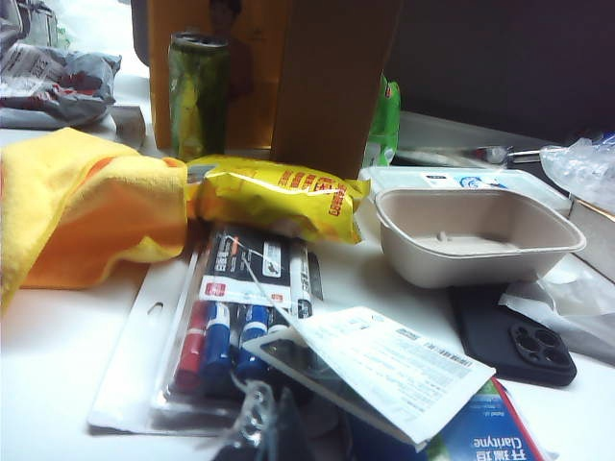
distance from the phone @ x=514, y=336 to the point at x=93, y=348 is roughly 299 millimetres
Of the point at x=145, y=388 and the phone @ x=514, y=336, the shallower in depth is the point at x=145, y=388.
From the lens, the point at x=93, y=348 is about 281 millimetres away.
